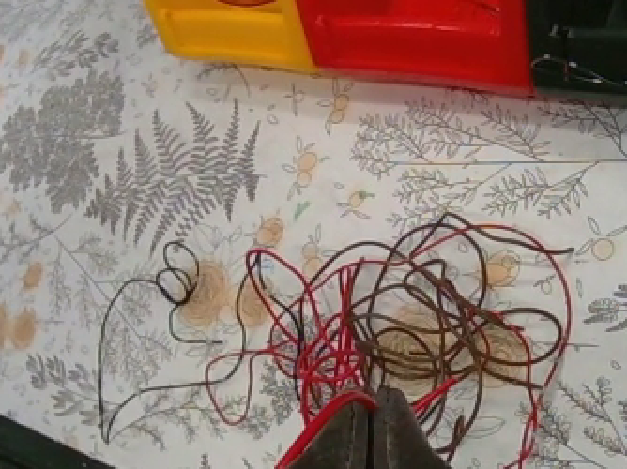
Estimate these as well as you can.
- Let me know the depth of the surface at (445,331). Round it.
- Approximately 13 inches.
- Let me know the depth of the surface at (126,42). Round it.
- Approximately 22 inches.
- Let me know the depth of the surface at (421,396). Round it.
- Approximately 13 inches.
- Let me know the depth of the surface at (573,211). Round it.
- Approximately 12 inches.
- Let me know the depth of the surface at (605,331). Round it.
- Approximately 11 inches.
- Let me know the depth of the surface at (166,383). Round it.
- Approximately 17 inches.
